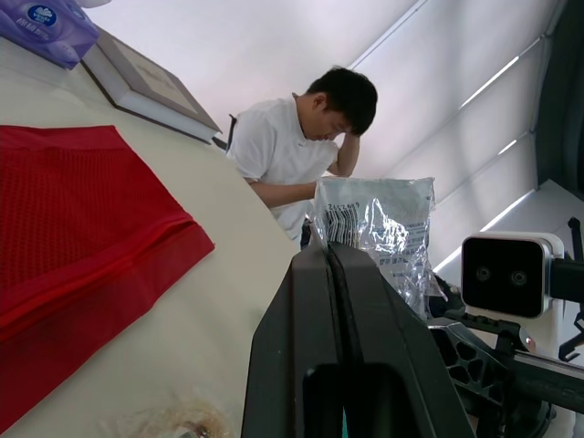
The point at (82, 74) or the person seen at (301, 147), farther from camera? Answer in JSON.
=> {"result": "person seen at (301, 147)"}
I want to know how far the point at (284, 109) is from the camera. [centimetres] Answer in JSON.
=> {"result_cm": 107.8}
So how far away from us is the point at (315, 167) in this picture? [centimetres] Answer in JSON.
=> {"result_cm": 117.8}
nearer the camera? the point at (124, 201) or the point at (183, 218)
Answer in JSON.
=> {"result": "point at (124, 201)"}
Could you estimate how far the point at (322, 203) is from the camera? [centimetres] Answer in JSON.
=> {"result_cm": 11.0}
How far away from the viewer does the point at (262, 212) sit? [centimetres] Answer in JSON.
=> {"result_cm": 69.2}
